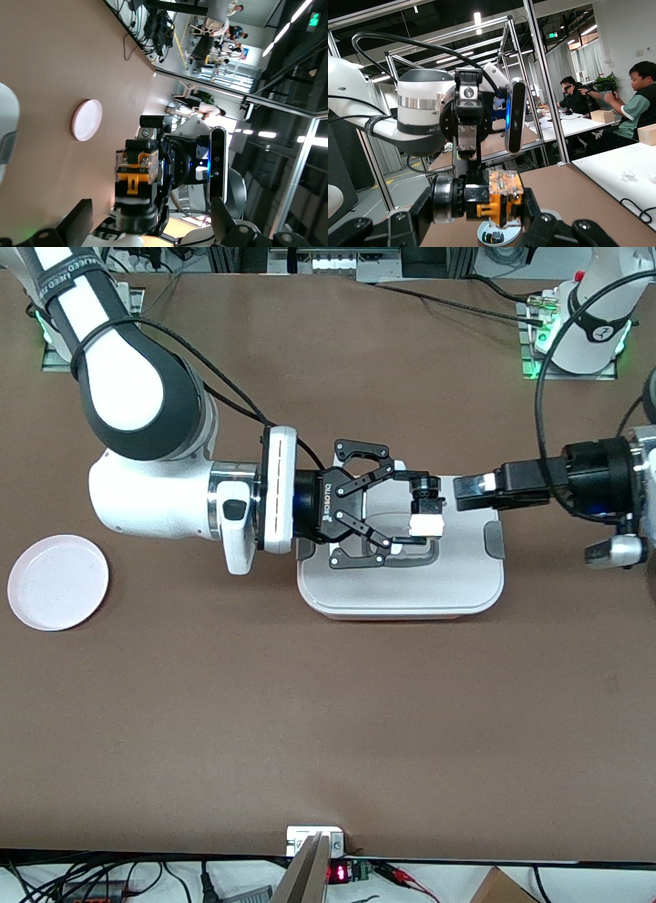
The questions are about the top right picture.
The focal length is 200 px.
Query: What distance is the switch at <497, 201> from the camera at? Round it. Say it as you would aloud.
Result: Thirteen centimetres.
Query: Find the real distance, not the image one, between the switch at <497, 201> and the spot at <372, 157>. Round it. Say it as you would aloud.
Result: One hundred twenty-seven centimetres.
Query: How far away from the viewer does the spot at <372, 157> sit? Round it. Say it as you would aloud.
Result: One hundred seventeen centimetres.
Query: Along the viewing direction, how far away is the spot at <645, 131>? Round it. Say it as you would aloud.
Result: One hundred nineteen centimetres.
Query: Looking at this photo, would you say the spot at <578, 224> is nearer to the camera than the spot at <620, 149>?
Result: Yep.
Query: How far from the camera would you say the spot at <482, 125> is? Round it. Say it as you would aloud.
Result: Twenty-five centimetres.
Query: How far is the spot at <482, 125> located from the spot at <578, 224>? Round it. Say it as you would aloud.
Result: Sixteen centimetres.
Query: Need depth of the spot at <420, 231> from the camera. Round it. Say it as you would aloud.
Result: Twelve centimetres.
